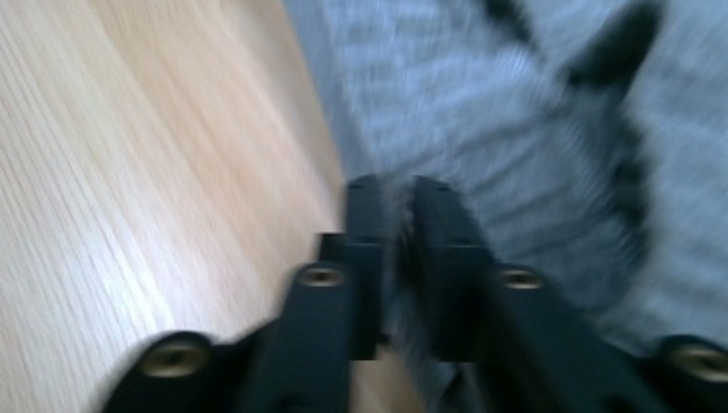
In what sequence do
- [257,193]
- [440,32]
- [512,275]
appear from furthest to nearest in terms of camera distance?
[440,32] > [257,193] > [512,275]

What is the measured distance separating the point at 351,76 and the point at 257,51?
4.2cm

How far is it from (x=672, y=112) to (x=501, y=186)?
0.06 metres

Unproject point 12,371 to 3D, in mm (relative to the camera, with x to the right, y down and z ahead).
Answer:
(-86, 40, 104)

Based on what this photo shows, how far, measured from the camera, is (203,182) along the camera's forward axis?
0.412 feet

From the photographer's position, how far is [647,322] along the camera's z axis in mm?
94

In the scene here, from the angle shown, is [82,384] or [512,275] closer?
[512,275]

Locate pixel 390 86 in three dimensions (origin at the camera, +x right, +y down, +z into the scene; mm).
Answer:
(8, -36, 126)

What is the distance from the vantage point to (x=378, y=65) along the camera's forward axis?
0.13 meters

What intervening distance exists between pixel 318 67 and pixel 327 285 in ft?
0.28

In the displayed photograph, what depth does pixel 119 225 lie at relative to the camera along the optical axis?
11.9 cm

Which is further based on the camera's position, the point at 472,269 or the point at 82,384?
the point at 82,384

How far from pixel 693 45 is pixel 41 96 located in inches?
8.51

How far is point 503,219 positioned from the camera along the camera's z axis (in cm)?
10.9

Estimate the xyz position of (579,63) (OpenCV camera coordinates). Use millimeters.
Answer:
(73, -48, 142)

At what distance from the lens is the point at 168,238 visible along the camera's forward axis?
0.388ft

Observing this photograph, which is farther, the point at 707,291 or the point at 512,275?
the point at 707,291

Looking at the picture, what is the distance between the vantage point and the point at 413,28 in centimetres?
14.4

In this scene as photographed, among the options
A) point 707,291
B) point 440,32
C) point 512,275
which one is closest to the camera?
point 512,275

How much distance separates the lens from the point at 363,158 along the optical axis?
113 mm

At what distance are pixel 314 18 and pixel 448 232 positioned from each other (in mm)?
96

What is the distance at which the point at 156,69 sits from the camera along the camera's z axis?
141 millimetres

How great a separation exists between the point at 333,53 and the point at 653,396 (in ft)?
0.38
